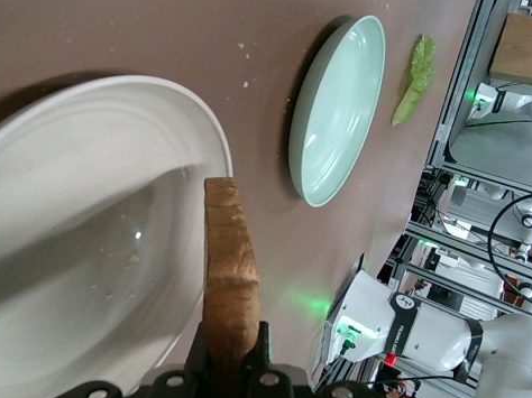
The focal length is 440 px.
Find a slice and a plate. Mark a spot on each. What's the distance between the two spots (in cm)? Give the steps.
Slice: at (230, 267), depth ≈ 15.6 cm
Plate: at (33, 233), depth ≈ 18.7 cm
Gap in the image plane ≈ 8.8 cm
Depth gap = 18.7 − 15.6 = 3.1 cm
Total distance = √(gap in the image plane² + depth gap²) = √(8.8² + 3.1²) = 9.3 cm
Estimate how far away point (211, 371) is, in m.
0.130
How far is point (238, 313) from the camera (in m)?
0.138
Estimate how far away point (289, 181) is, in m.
0.447
